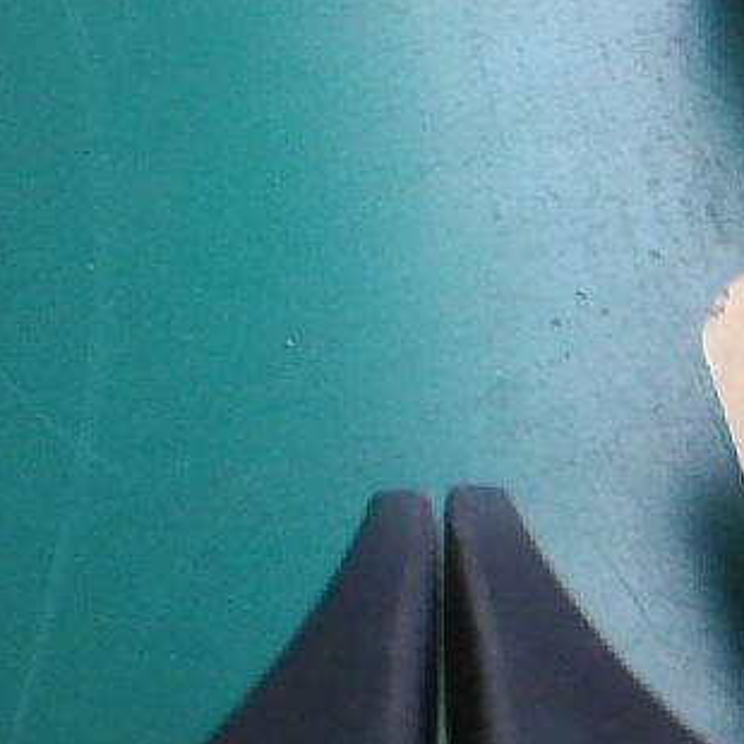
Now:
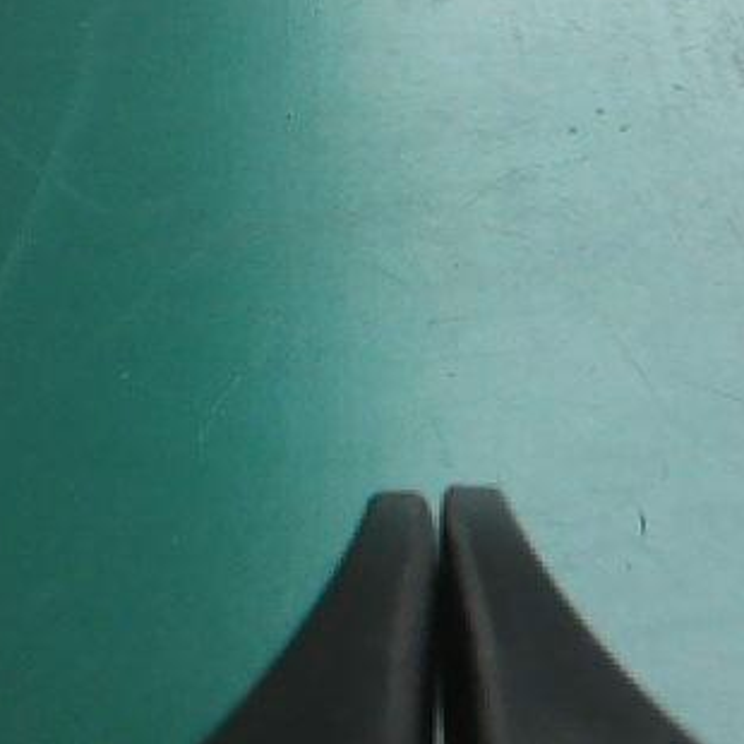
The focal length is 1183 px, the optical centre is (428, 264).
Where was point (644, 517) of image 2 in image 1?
out of view
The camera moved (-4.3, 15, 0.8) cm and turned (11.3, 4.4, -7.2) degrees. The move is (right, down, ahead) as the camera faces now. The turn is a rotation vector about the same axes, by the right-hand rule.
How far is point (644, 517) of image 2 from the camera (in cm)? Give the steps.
Match in image 1: out of view, so can't triangulate
Depth by eye ≈ 31.6 cm
